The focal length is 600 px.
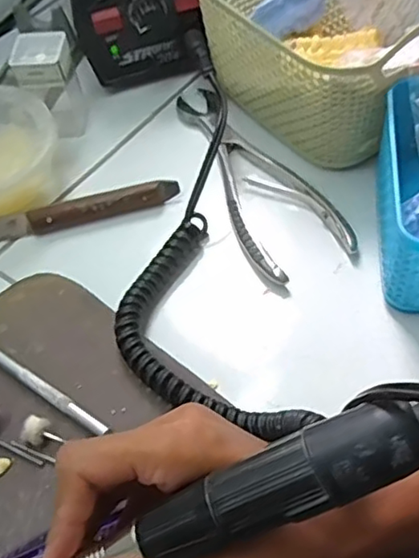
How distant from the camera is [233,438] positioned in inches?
8.96

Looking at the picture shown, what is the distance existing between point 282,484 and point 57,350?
0.672ft

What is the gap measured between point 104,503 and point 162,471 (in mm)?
69

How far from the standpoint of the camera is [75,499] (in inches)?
8.24

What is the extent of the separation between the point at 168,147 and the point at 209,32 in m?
0.083

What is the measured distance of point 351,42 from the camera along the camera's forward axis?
41.1 cm

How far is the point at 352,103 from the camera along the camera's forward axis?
1.227 ft

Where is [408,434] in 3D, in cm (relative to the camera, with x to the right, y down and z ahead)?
(6.4, 5.0, 18.2)

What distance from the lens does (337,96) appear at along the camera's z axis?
370mm

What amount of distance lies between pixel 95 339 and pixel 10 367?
51 mm

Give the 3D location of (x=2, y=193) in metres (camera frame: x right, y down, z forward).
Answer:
(-0.137, -0.054, 0.419)

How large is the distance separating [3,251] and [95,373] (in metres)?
0.125

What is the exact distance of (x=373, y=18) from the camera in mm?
453

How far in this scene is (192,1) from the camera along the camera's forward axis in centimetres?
45.7

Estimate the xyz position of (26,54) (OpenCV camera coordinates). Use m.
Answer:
(-0.125, -0.150, 0.446)

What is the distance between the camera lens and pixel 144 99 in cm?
49.8

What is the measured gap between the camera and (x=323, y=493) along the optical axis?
186 millimetres

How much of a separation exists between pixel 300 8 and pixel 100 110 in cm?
16.5
